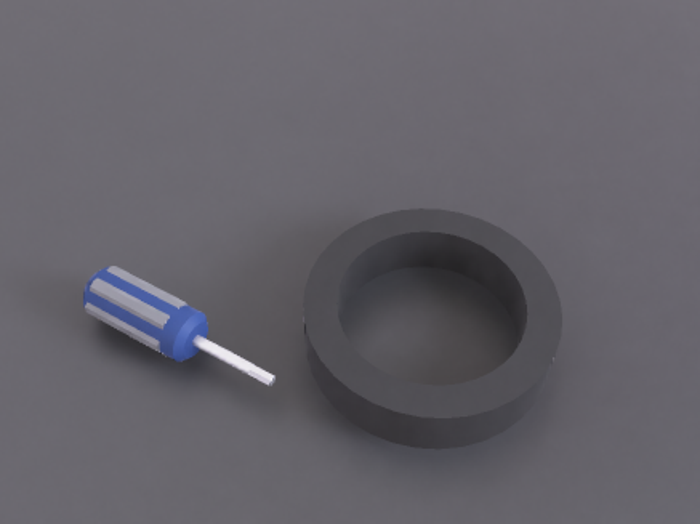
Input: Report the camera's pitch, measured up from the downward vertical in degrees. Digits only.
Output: 39
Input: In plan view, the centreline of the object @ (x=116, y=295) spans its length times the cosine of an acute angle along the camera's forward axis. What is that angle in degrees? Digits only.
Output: 60
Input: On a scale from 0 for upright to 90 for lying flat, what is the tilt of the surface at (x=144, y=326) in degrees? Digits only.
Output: 37
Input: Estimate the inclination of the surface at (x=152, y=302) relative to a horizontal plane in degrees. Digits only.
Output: 7
